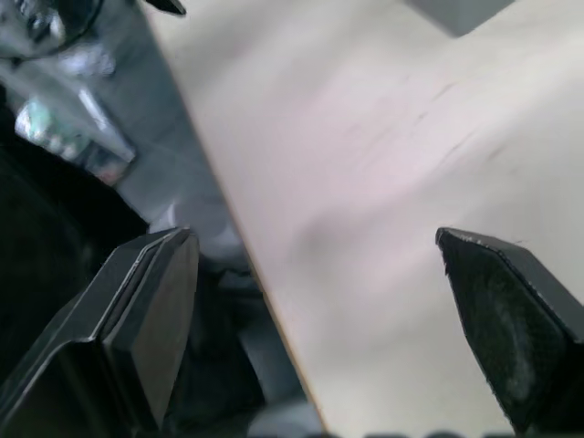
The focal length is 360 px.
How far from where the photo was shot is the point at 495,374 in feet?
0.248

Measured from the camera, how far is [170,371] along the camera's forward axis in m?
0.071

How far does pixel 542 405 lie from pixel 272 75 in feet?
0.736

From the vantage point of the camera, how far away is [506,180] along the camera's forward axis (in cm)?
14.9

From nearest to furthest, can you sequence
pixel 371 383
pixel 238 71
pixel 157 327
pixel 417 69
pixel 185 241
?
1. pixel 157 327
2. pixel 185 241
3. pixel 371 383
4. pixel 417 69
5. pixel 238 71

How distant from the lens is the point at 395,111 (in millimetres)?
187

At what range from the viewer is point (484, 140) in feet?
0.526

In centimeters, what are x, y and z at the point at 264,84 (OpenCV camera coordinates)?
(-1.9, -8.8, 23.9)

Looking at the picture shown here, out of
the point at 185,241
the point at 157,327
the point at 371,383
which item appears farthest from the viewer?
the point at 371,383

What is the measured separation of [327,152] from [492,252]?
0.425 ft

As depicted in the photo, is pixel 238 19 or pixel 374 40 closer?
pixel 374 40

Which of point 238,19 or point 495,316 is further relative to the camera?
point 238,19

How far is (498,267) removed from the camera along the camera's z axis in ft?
0.242

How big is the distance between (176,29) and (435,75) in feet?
0.792

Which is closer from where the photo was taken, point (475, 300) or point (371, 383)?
point (475, 300)

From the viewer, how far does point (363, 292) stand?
157 millimetres

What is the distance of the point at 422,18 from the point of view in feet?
0.660

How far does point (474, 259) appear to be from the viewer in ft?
0.274

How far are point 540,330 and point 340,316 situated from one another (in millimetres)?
102

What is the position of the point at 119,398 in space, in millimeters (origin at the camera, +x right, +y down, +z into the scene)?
(-30, 31, 61)

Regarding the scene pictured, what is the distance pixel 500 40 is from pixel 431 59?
0.032 m

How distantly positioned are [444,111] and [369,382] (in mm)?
129

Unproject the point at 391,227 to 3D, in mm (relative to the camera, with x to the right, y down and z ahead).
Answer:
(44, 5, 163)
